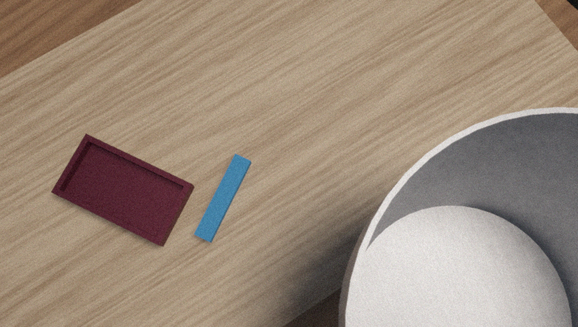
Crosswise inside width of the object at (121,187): 3.7cm
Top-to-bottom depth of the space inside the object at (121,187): 0.8cm
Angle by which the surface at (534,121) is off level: 89 deg
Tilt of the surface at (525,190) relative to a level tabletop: 82 deg
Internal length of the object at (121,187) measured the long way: 7.4cm
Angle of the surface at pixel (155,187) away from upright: 90 deg
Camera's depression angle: 76 deg
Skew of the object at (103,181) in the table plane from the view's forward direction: 65 deg
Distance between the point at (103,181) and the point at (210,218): 7.9cm
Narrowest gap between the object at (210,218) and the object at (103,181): 1.6cm
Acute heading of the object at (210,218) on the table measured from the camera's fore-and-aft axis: 25 deg
